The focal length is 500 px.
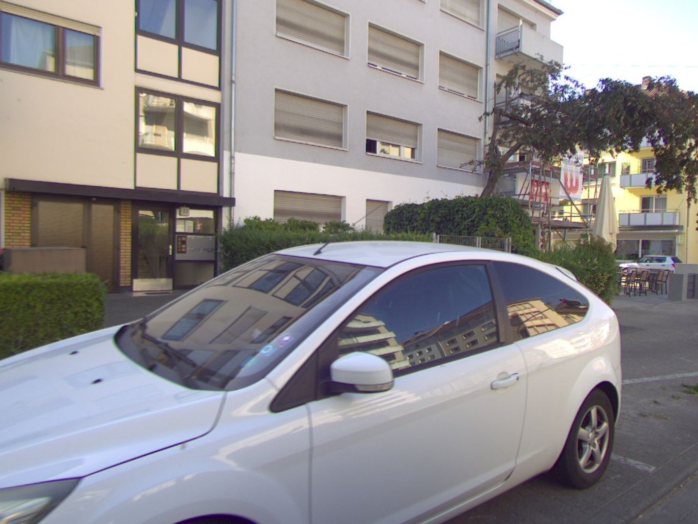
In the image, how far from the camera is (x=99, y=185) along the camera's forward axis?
11883mm

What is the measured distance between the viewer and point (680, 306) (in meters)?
13.2

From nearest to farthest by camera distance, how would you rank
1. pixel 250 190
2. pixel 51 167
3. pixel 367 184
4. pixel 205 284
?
1. pixel 205 284
2. pixel 51 167
3. pixel 250 190
4. pixel 367 184

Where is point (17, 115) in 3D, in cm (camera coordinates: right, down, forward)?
(-703, -299, 1089)

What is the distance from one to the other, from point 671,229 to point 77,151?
37.0 metres

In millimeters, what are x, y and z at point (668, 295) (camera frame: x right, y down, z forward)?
(10485, 1050, 16263)

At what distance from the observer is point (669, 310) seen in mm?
12207

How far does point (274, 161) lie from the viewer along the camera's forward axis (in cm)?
1452

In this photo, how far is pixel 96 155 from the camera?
11.8 meters

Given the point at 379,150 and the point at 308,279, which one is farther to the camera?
the point at 379,150

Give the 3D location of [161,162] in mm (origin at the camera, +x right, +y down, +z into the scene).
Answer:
(-4714, -2418, 12844)

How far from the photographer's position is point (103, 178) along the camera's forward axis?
39.2 ft

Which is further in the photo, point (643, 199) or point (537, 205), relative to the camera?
point (643, 199)

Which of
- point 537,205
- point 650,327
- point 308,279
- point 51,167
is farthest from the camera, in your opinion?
point 537,205

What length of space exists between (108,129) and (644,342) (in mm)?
11889

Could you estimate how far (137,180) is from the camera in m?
12.5

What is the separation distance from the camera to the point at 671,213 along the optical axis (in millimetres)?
34731

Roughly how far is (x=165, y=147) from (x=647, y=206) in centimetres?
3841

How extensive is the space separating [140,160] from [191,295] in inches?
424

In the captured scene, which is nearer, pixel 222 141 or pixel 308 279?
pixel 308 279

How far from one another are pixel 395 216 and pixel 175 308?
34.2 feet

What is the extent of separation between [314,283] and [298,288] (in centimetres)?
9

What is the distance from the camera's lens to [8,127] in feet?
35.4
